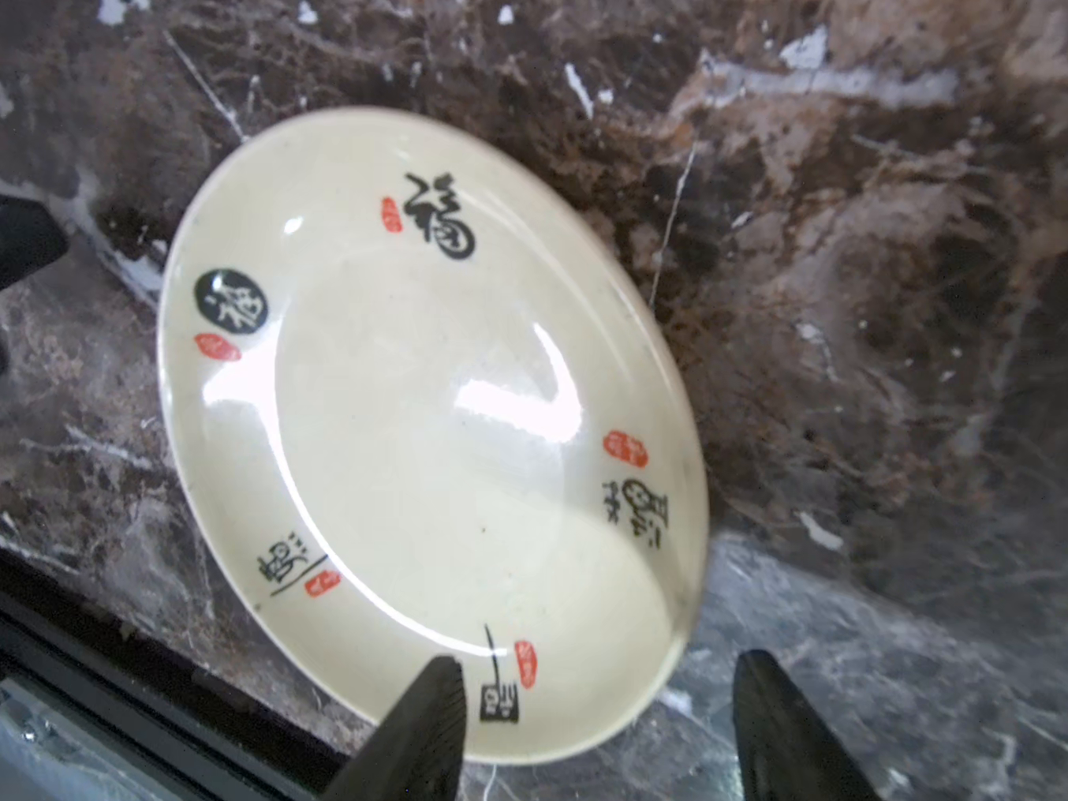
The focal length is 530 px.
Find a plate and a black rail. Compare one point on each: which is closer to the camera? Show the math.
Plate: at (434, 436), depth ≈ 13.5 cm
Black rail: at (114, 672), depth ≈ 24.0 cm
Comparison: 13.5 < 24.0
Closer to the camera: plate
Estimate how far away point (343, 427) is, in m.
0.14
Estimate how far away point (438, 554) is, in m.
0.14
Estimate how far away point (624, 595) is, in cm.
12.1
